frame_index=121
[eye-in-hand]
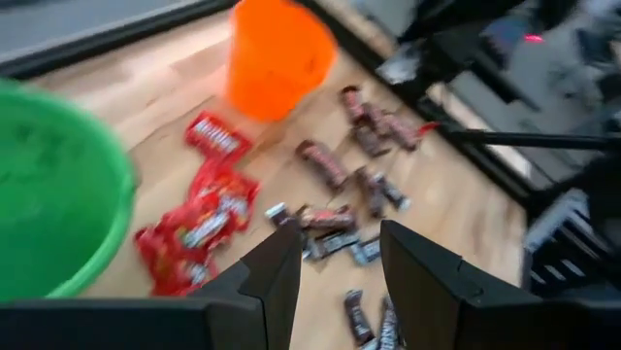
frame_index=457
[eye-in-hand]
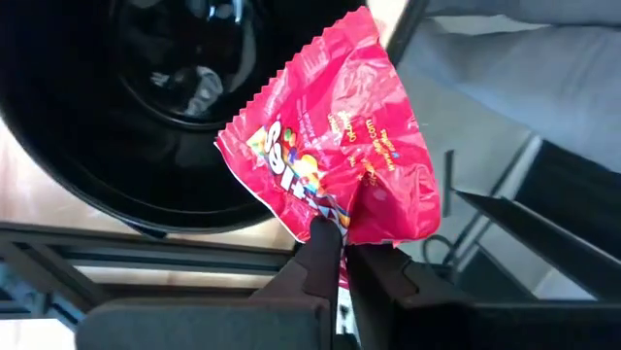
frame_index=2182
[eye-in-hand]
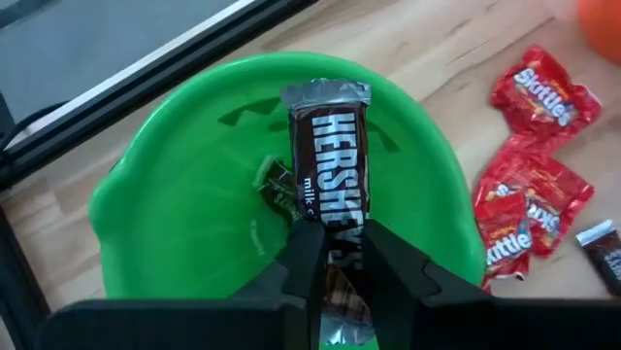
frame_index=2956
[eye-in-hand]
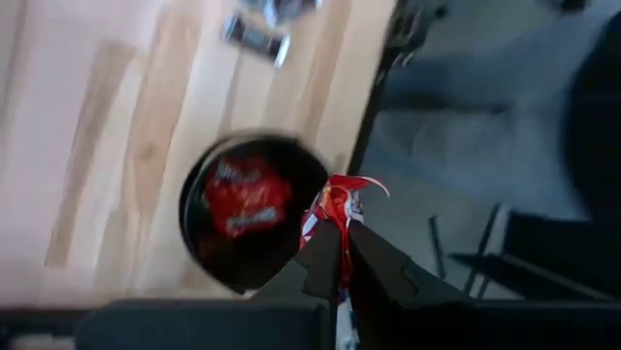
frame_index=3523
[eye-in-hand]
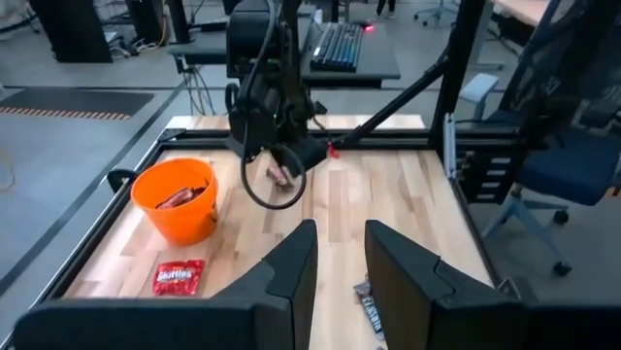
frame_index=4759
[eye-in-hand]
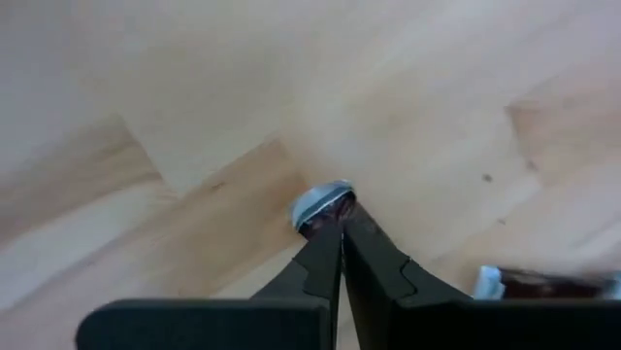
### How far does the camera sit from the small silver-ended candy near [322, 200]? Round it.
Around 5 inches

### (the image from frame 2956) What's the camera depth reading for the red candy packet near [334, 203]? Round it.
Around 4 inches

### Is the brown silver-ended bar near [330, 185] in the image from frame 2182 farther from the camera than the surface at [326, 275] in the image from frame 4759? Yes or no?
Yes

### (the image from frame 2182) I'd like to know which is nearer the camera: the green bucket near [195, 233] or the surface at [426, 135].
The surface at [426, 135]

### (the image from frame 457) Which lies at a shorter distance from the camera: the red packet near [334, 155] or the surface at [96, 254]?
The red packet near [334, 155]

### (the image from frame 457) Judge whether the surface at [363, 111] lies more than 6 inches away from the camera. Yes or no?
No

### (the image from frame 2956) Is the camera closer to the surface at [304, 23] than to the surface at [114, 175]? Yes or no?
No

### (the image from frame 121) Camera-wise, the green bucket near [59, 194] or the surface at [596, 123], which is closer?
The green bucket near [59, 194]

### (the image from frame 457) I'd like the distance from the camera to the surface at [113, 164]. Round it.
Around 6 inches

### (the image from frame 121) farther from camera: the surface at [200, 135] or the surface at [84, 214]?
The surface at [200, 135]

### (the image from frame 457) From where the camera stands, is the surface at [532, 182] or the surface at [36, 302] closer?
The surface at [36, 302]

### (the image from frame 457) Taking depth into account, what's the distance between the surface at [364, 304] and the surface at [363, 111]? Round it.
Around 2 inches

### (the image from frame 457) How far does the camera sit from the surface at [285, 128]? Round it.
Around 4 inches

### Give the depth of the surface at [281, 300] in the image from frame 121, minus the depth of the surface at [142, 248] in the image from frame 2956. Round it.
-11 inches

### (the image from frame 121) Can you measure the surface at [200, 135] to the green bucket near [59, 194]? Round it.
Around 6 inches

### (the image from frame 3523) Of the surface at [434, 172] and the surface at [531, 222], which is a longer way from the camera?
The surface at [531, 222]

